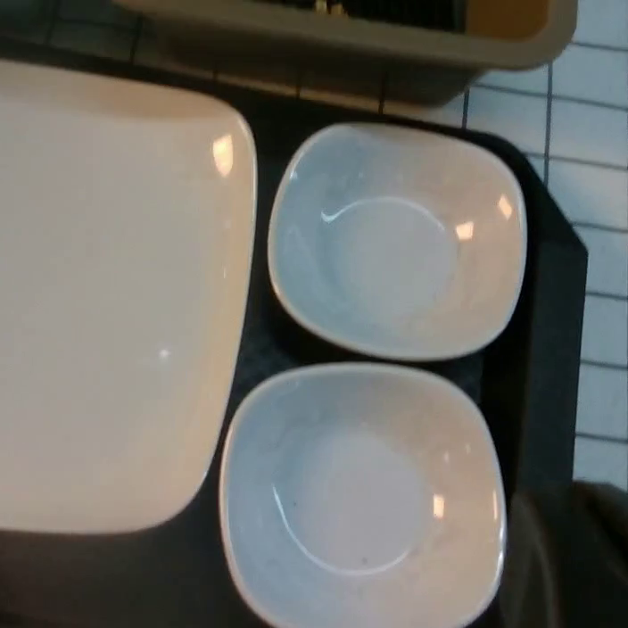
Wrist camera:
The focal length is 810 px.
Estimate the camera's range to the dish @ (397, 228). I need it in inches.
about 17.1 in
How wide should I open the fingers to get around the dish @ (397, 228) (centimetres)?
about 12.6 cm
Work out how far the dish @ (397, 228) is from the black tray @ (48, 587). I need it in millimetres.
about 249 mm
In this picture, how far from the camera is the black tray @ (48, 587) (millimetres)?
about 369 mm
